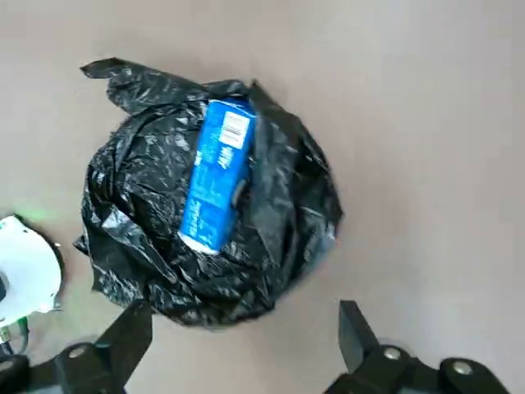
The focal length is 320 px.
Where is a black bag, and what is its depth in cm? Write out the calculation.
Pixel: (137, 178)
Endpoints: (205, 325), (214, 82)
Span in pixels = sqrt((214 - 205)^2 + (325 - 82)^2) = 243 px
True span: about 32.2 cm
Distance = focal length * true span / span in pixels = 320 * 32.2 / 243 = 42.4 cm
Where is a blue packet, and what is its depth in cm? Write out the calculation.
Pixel: (219, 172)
Endpoints: (202, 252), (235, 100)
Span in pixels = sqrt((235 - 202)^2 + (252 - 100)^2) = 156 px
True span: about 18.8 cm
Distance = focal length * true span / span in pixels = 320 * 18.8 / 156 = 38.6 cm
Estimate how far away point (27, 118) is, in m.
0.515
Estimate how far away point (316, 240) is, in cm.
38.1
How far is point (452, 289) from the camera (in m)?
0.375
